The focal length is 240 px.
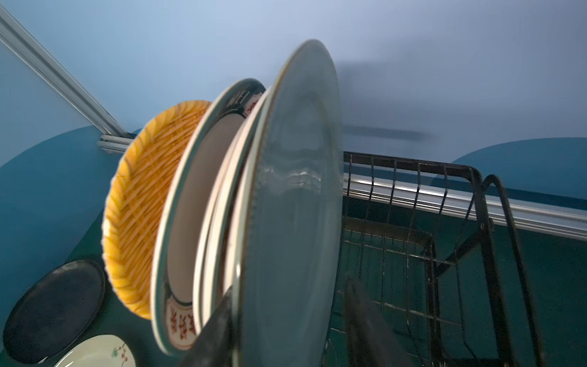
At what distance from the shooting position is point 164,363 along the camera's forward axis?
430mm

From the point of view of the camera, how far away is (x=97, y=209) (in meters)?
0.628

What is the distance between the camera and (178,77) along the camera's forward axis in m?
0.404

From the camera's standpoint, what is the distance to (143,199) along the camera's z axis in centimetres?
15.4

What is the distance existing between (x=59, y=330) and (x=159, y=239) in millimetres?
586

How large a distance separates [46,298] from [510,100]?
86.2 centimetres

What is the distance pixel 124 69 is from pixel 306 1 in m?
0.383

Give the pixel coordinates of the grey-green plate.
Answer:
(294, 184)

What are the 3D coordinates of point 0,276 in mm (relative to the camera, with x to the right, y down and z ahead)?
(-594, 175, 489)

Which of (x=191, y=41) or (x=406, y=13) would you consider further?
(x=191, y=41)

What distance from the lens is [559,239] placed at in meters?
0.408

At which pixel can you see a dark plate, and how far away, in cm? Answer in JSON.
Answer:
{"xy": [53, 314], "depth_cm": 49.3}

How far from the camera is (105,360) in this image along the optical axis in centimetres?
43.9

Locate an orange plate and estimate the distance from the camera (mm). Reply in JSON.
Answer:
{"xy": [142, 214], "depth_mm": 154}

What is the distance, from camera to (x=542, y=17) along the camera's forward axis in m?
0.212

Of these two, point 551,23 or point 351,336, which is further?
point 551,23

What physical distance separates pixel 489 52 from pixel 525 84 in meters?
0.061

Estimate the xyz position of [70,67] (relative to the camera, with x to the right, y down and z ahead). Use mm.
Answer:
(-474, -229, 473)

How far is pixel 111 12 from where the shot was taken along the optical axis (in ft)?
1.077

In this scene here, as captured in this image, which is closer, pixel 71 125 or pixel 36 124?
pixel 36 124
